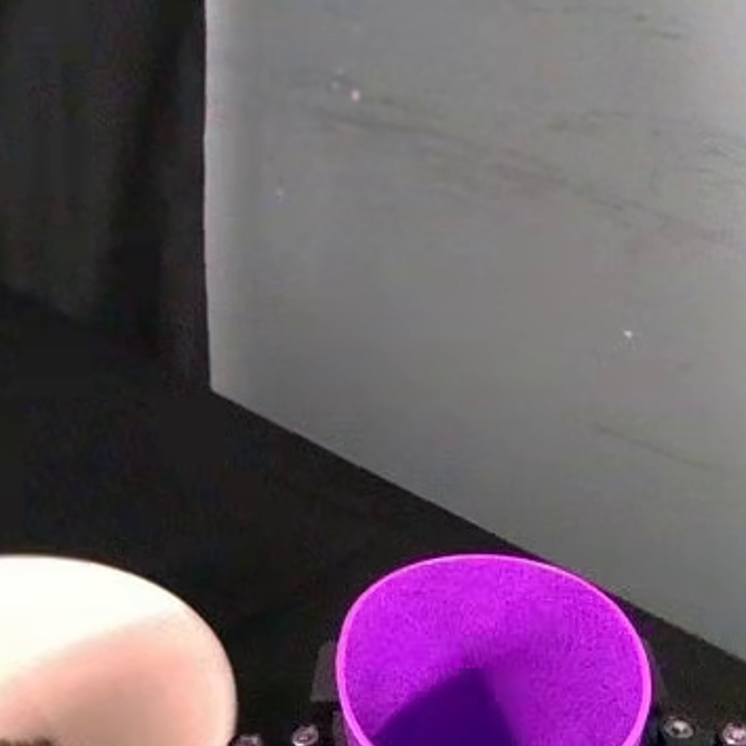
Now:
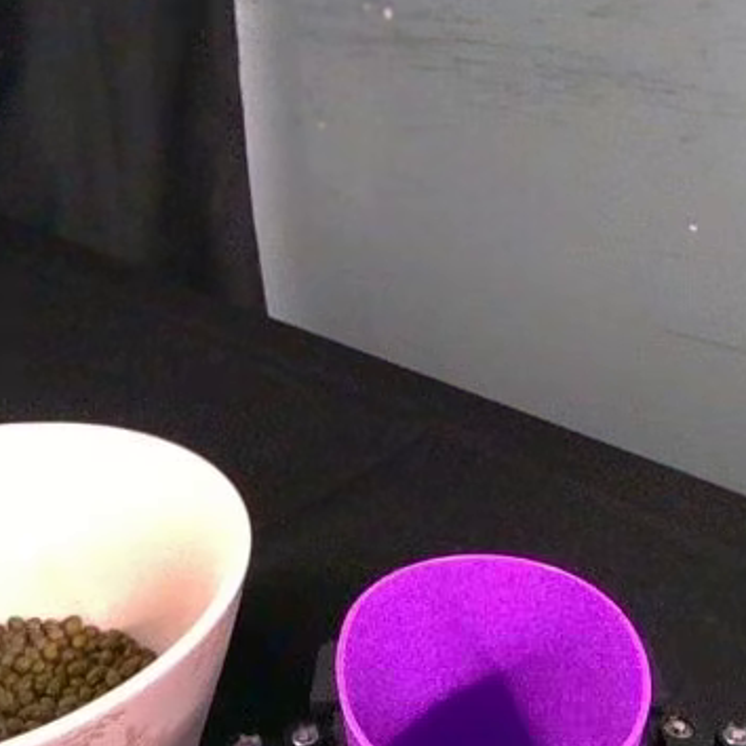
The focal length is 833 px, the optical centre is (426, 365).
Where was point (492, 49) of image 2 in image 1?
[454, 144]
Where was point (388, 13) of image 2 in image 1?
[356, 95]
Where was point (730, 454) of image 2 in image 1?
[648, 546]
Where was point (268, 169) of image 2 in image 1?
[223, 225]
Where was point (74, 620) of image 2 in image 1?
[43, 744]
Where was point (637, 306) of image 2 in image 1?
[572, 400]
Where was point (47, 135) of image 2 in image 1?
[3, 176]
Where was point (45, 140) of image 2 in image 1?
[1, 180]
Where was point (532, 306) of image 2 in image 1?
[472, 388]
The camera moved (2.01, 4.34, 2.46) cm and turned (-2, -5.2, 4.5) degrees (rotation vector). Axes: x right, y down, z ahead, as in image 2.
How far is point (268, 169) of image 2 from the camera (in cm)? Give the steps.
Same point in image 1: (223, 225)
Lens distortion: small
Without the rotation = (223, 225) rotated by (2, 5.2, -4.5) degrees = (289, 211)
Disparity in y = 211 - 169 = 42 px
Pixels from centre = 211 - 365 = -154 px
Depth = (focal length · move down - pixels from centre · move ahead) / disparity = (833 · 4.34 - (-154) · 2.46) / 42 = (3615.22 - (-378.84)) / 42 = 3994.06 / 42 = 95.1 cm
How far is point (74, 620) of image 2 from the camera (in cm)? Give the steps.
Same point in image 1: (43, 744)
Lens distortion: small
Without the rotation = (43, 744) rotated by (2, 5.2, -4.5) degrees = (164, 722)
Disparity in y = 722 - 620 = 102 px
Pixels from centre = 722 - 365 = 357 px
Depth = (focal length · move down - pixels from centre · move ahead) / disparity = (833 · 4.34 - 357 · 2.46) / 102 = (3615.22 - 878.22) / 102 = 2737 / 102 = 26.8 cm
